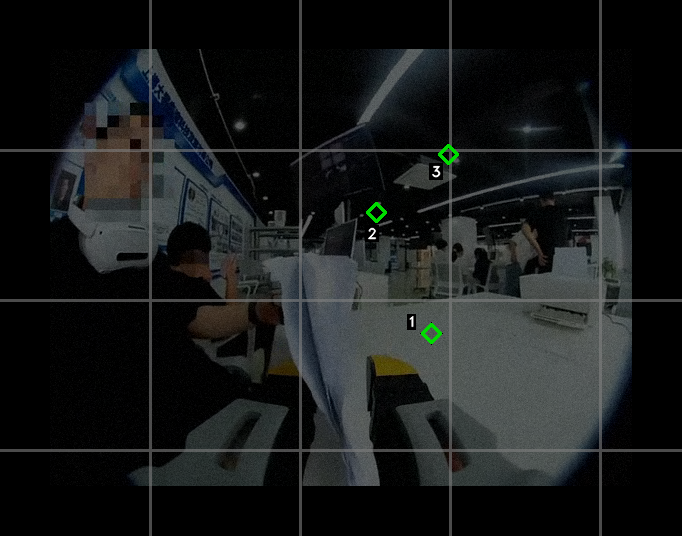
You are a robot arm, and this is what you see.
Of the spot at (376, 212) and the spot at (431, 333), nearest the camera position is the spot at (431, 333).
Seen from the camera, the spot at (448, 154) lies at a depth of 2.5 m.
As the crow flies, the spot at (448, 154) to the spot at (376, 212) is 3.0 m.
